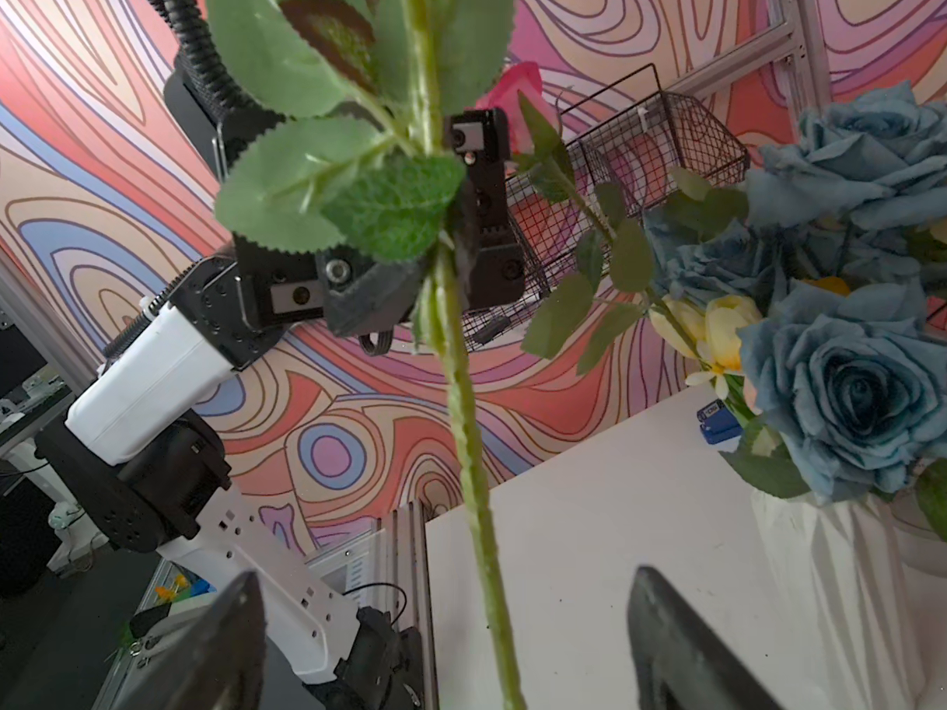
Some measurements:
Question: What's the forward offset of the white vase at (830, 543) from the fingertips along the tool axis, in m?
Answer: 0.180

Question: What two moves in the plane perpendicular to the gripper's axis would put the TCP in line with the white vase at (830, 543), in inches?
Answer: 9.8 to the right, 7.9 down

